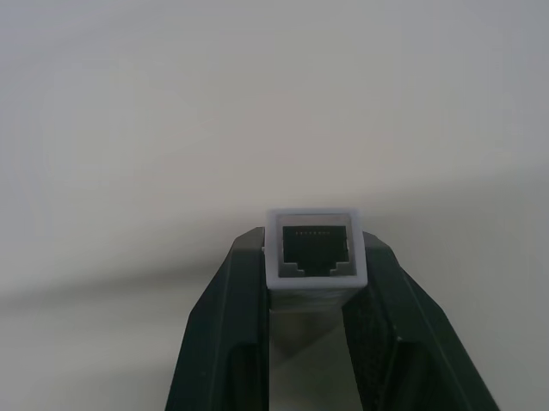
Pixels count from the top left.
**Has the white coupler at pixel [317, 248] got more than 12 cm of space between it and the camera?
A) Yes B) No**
B)

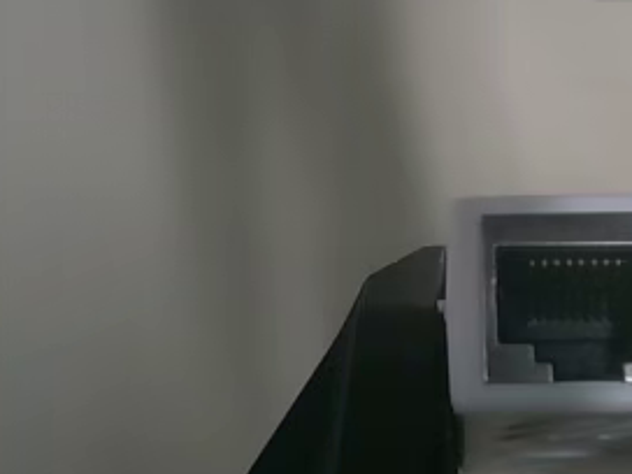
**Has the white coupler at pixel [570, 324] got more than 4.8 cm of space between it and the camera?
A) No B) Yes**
B)

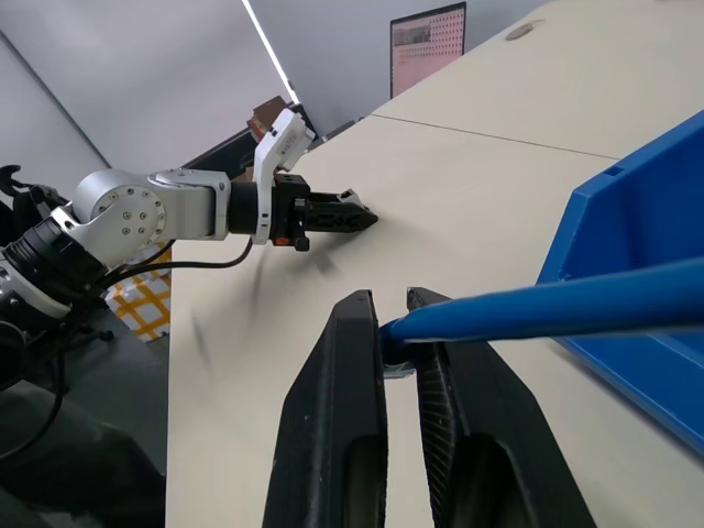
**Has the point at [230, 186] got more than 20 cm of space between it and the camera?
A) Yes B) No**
A)

